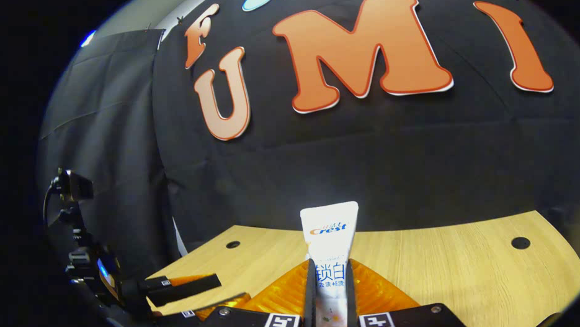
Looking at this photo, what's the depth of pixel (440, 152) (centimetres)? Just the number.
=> 30.4
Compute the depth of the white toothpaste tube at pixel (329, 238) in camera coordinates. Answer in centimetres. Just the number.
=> 13.5
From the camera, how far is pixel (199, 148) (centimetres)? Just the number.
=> 67.3
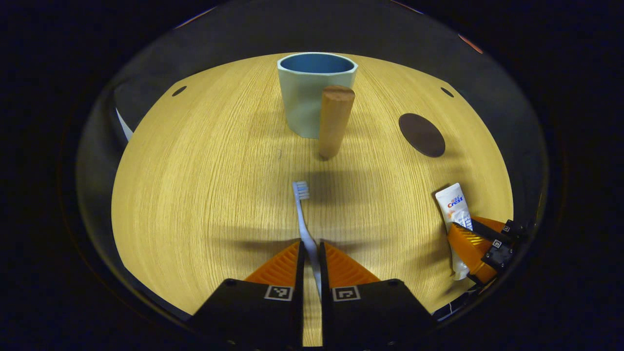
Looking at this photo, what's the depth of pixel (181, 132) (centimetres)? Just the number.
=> 22.3
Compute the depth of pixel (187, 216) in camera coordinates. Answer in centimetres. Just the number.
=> 16.3
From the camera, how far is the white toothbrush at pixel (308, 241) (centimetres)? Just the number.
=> 15.2
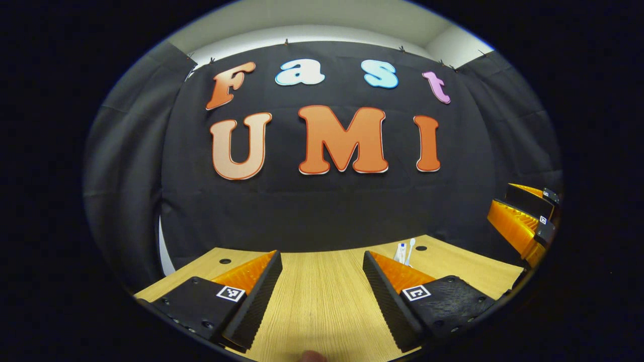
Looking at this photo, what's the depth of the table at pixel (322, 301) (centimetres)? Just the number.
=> 34.0
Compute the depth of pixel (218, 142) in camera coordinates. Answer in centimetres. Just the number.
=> 59.6
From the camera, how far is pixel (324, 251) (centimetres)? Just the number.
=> 66.7
